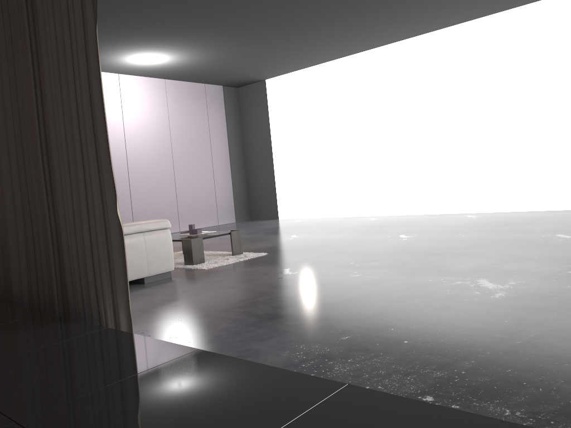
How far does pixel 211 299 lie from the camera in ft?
11.2

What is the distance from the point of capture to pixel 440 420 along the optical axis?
893 mm

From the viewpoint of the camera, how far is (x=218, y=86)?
10.7 m

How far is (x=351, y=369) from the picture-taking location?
195 centimetres

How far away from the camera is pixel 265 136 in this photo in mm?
10695

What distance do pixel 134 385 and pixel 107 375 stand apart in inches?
5.0

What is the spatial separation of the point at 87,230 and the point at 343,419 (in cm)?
156

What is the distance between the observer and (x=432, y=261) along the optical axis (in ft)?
13.4

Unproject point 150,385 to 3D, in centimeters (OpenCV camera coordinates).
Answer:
(-32, 47, 119)

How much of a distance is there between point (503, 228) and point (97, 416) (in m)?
5.44

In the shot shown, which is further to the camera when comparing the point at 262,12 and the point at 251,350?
the point at 262,12

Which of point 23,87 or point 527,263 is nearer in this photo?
point 23,87

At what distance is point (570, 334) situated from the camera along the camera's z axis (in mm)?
2097

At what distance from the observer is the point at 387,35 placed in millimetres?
8055

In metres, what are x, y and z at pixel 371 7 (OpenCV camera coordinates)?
(1.16, -2.45, 6.64)

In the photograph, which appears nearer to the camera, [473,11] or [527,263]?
[527,263]

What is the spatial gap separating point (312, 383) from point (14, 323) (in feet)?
4.69

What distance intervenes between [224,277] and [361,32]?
199 inches

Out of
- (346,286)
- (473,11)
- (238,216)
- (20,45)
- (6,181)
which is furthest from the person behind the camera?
(238,216)

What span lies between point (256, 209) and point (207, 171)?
1.47 meters

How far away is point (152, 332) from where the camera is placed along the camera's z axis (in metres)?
2.73

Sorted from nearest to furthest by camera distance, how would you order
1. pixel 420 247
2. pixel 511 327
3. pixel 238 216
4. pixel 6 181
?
pixel 511 327 < pixel 6 181 < pixel 420 247 < pixel 238 216

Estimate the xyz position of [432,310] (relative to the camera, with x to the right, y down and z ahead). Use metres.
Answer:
(0.79, 0.65, 2.65)
